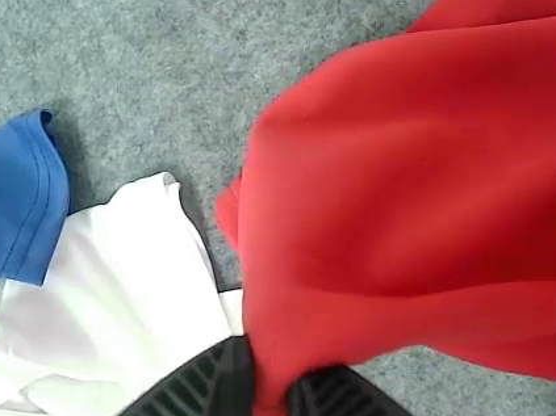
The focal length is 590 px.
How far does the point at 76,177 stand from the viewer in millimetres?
305

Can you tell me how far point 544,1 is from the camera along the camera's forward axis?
21.0 centimetres

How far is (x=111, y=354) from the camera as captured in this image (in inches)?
10.39

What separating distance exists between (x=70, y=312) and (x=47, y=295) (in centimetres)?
1.2

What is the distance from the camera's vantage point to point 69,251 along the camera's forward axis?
278 mm

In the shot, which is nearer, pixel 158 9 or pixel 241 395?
pixel 241 395

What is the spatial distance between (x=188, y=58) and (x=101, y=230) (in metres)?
0.092

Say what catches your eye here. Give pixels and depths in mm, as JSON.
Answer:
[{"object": "white shirt", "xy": [105, 331], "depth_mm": 266}]

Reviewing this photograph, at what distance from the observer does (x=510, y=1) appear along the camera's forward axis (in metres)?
0.213

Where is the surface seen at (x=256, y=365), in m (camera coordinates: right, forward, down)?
(-0.005, 0.128, 0.035)

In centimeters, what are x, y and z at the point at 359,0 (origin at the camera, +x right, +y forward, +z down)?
(3.6, 27.0, -9.2)

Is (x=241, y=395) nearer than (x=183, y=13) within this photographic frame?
Yes

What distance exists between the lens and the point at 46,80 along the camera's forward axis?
311 millimetres

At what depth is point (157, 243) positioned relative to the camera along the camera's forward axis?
0.277m

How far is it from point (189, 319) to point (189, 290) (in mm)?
13

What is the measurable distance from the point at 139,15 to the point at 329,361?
0.224 m

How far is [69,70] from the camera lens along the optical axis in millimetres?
307

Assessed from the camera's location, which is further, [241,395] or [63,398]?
[63,398]
